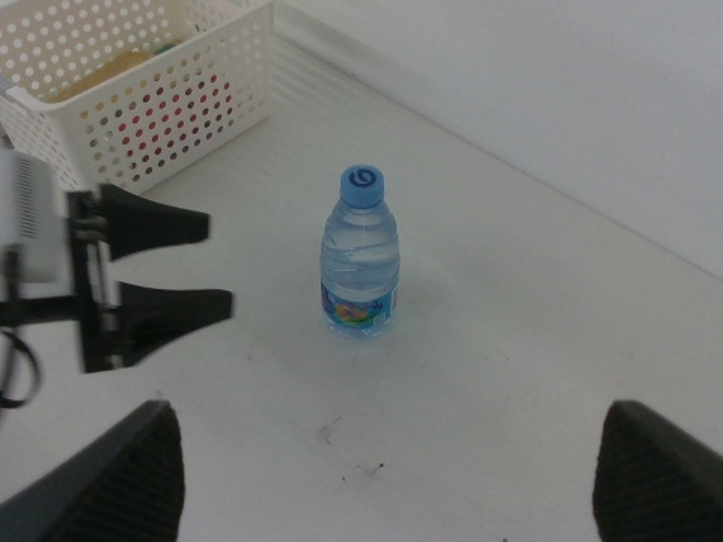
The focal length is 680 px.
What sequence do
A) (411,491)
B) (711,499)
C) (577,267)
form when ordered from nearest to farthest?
(711,499) → (411,491) → (577,267)

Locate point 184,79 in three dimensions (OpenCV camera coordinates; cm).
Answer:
(-16.4, -17.8, 63.0)

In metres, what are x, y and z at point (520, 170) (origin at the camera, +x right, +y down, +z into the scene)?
(0.172, -0.109, 0.745)

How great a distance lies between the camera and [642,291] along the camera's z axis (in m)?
0.641

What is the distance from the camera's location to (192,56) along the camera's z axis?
61.6 centimetres

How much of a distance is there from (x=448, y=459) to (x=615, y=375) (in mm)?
167

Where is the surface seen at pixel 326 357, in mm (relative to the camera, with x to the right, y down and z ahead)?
(-30, 74, 578)

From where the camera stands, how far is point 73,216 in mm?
386

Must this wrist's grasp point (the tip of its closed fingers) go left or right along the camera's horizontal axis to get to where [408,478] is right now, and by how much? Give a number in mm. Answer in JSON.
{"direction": "right", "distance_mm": 31}

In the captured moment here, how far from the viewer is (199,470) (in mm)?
508

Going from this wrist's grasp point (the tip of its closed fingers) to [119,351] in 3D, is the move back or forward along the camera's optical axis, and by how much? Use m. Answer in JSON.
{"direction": "forward", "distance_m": 0.266}

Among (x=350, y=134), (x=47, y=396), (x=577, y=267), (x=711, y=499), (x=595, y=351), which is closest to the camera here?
(x=711, y=499)

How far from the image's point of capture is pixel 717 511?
0.083 m

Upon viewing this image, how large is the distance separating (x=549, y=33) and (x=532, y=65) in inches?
1.47

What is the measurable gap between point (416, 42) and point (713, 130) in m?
0.312

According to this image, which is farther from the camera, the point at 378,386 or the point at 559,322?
the point at 559,322

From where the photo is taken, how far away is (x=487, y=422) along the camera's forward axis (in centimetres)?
54.6

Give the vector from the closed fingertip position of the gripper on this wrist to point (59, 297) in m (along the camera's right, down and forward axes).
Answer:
(-0.174, -0.018, 0.261)

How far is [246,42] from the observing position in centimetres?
66.5

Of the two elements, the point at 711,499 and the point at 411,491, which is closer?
the point at 711,499

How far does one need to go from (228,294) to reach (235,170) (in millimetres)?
329

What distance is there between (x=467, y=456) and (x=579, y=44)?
1.226ft

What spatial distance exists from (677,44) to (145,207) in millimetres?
436

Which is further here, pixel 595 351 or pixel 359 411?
pixel 595 351

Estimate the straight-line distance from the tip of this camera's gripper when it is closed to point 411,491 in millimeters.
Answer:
410

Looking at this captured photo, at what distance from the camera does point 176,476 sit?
11.5 centimetres

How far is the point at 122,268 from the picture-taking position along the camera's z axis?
2.071 feet
